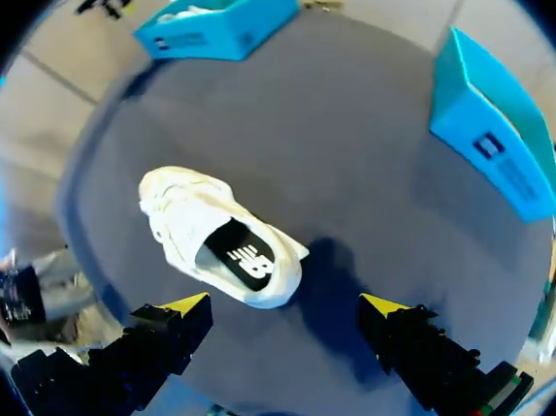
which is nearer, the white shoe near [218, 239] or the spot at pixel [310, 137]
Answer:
white shoe near [218, 239]
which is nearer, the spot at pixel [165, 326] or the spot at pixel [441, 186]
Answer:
spot at pixel [165, 326]
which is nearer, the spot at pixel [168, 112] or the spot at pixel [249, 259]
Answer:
spot at pixel [249, 259]
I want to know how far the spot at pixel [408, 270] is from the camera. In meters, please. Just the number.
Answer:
0.250
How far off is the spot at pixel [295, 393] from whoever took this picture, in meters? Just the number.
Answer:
0.233
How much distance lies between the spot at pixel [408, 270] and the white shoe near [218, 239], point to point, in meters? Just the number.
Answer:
0.278
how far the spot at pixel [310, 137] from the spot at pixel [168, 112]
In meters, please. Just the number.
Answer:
0.313
